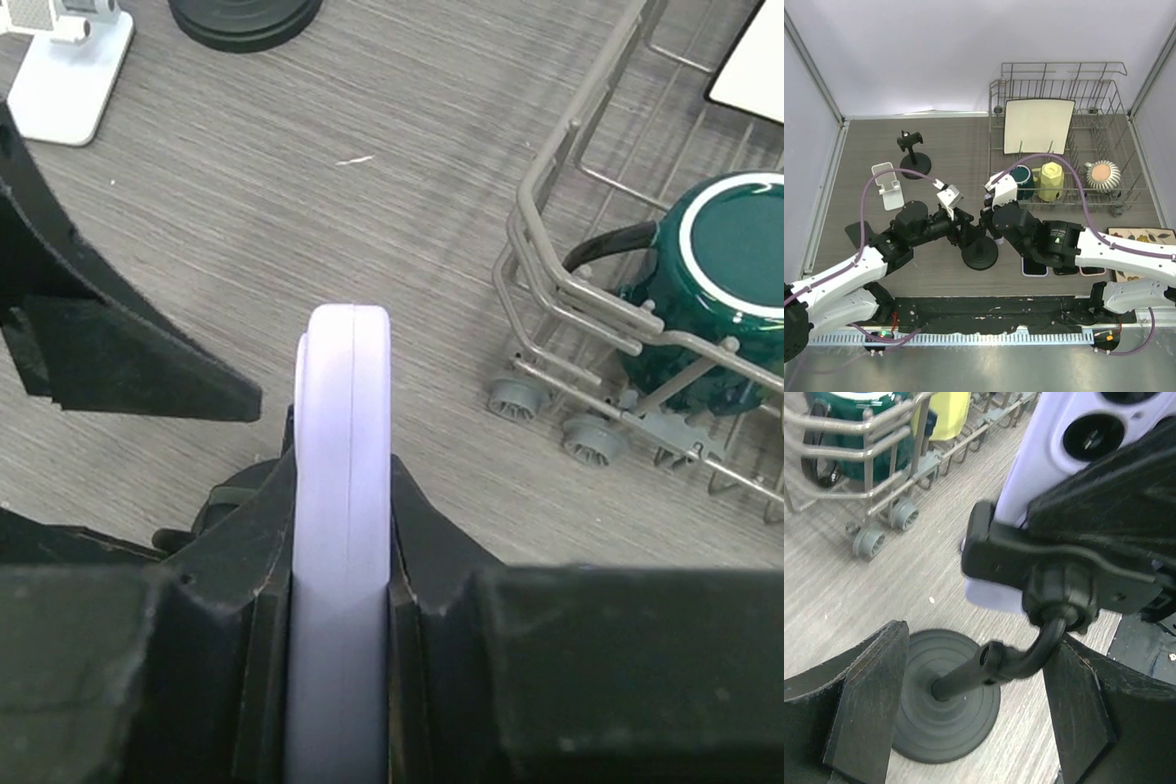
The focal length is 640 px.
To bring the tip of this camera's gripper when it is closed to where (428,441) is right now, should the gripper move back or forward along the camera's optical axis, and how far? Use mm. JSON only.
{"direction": "forward", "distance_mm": 215}

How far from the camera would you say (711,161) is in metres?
0.417

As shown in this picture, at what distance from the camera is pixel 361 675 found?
8.2 centimetres

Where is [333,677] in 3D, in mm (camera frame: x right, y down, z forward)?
(-7, 36, 81)

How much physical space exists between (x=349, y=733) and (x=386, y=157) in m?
0.387

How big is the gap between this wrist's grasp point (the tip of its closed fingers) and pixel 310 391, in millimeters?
55

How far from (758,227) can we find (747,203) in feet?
0.040

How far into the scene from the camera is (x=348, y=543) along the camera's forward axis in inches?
3.46

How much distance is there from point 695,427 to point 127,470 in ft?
0.961

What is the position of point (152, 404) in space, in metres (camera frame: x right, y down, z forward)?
(-0.079, 0.004, 0.207)

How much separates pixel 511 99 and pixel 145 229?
255 millimetres

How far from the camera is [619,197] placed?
410 mm

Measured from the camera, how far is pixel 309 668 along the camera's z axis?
0.081 metres

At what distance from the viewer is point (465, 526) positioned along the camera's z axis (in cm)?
35.2

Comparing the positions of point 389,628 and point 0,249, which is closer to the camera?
point 389,628

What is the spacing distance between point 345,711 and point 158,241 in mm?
369

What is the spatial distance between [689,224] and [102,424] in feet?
1.043

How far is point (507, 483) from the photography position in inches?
14.14

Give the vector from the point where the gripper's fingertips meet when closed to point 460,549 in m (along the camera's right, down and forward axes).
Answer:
(0.021, 0.004, -0.061)

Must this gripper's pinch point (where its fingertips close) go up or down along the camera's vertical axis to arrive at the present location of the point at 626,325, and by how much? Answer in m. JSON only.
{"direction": "up", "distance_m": 0.041}

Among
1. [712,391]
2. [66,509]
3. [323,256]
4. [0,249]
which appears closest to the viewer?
[0,249]

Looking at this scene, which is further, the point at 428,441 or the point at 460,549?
the point at 428,441

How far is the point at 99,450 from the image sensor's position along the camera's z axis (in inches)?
14.06

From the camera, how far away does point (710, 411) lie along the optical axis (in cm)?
27.3

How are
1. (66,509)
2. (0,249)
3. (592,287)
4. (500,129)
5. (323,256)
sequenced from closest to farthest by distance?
1. (0,249)
2. (592,287)
3. (66,509)
4. (323,256)
5. (500,129)

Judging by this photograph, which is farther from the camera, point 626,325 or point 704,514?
point 704,514

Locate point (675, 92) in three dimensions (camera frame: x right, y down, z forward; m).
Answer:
(0.188, -0.199, 0.433)
